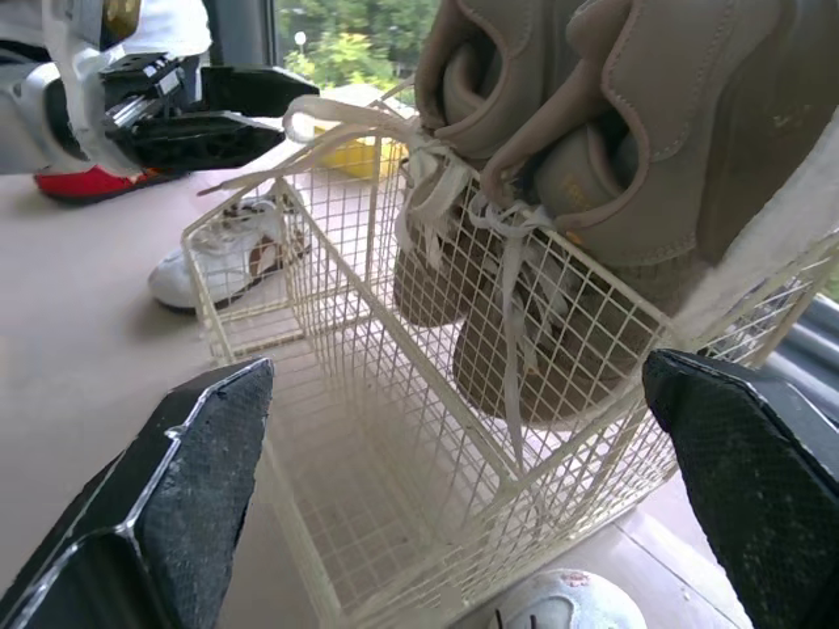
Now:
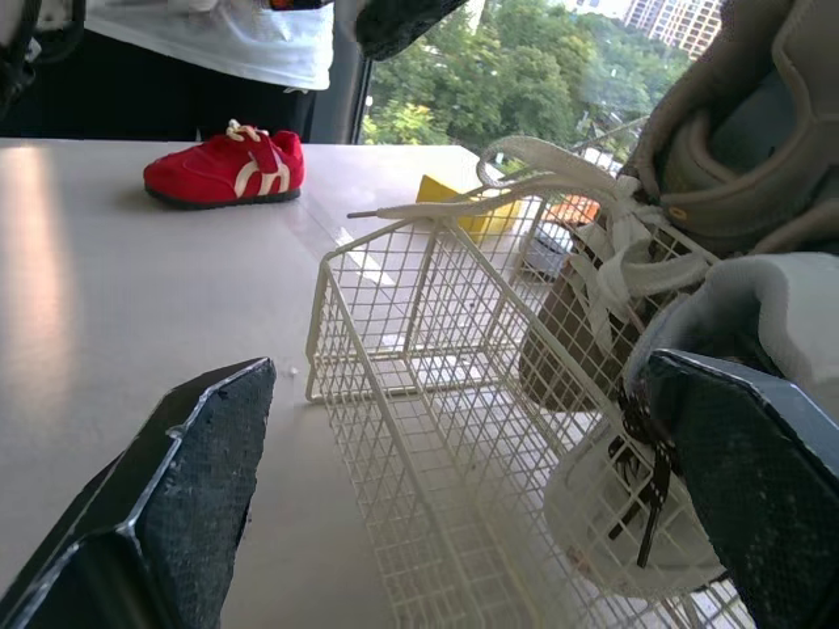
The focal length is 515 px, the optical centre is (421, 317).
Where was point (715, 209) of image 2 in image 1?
[471, 136]
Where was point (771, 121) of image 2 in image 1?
[496, 54]
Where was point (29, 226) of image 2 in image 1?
out of view
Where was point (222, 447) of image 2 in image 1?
on the gripper
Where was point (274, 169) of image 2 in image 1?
hidden
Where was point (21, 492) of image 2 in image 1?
out of view
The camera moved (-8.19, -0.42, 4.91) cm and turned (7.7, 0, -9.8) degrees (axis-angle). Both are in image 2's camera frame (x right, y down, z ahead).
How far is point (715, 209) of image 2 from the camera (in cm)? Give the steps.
In image 1: (471, 136)
Lens distortion: small
Without the rotation = (471, 136) rotated by (-7.7, 0, 9.8) degrees = (492, 221)
Shift in x = 492 - 715 = -223 px
Pixels from centre = 492 - 421 = 71 px
Depth = (focal length * move right - pixels from centre * move ahead) / shift = (515 * (-8.19) - 71 * 4.91) / (-223) = (-4217.85 - 348.61) / (-223) = -4566.46 / (-223) = 20.5 cm
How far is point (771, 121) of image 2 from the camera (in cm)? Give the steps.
In image 1: (496, 54)
Lens distortion: small
Without the rotation = (496, 54) rotated by (-7.7, 0, 9.8) degrees = (528, 151)
Shift in x = 528 - 771 = -243 px
Pixels from centre = 528 - 421 = 107 px
Depth = (focal length * move right - pixels from centre * move ahead) / shift = (515 * (-8.19) - 107 * 4.91) / (-243) = (-4217.85 - 525.37) / (-243) = -4743.22 / (-243) = 19.5 cm
